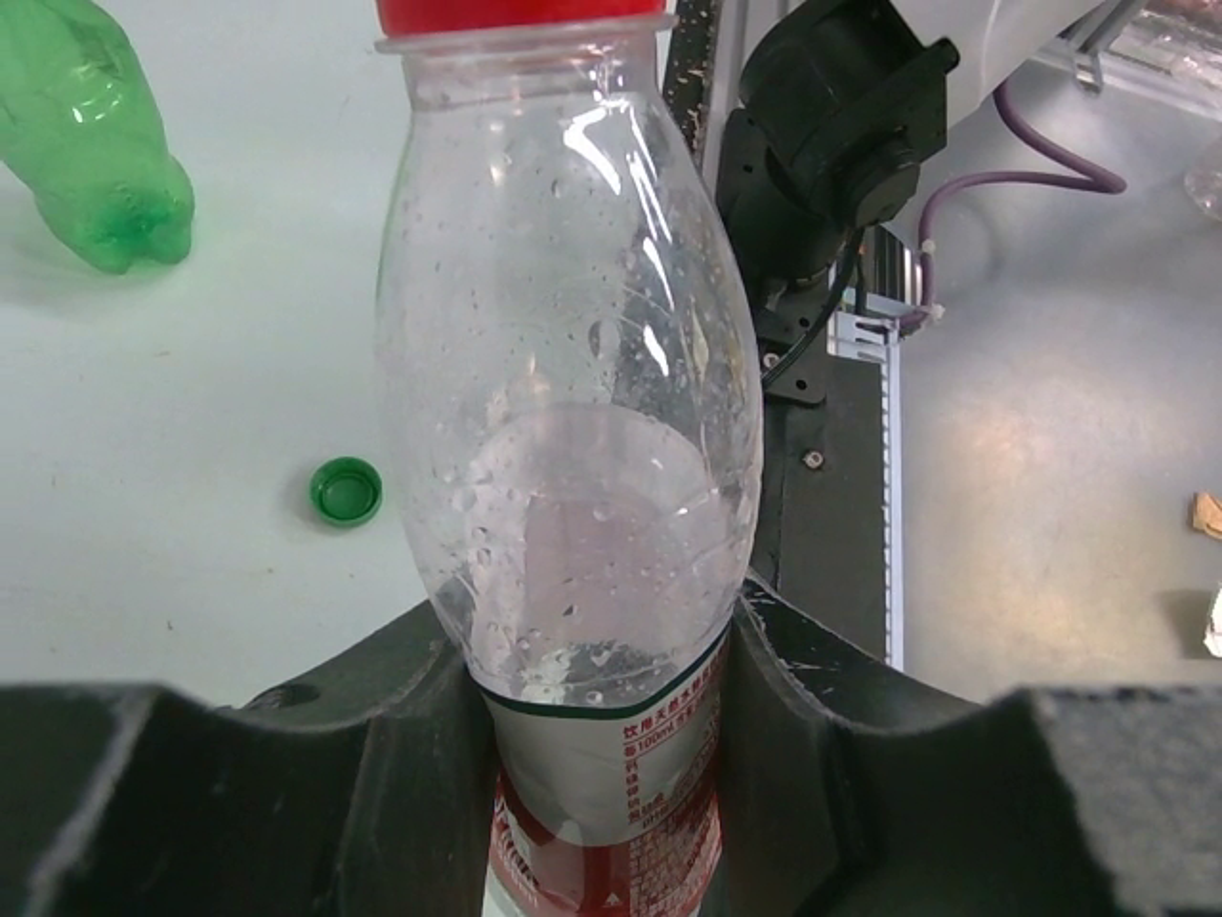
If you traced a finger across the picture starting from its right side, would it hit the green cap at <346, 488> after the green bottle at <83, 134>?
=> no
If x-coordinates increased from the right edge toward the left edge, would the green cap at <346, 488> have a higher x-coordinate than the green bottle at <83, 134>?
=> no
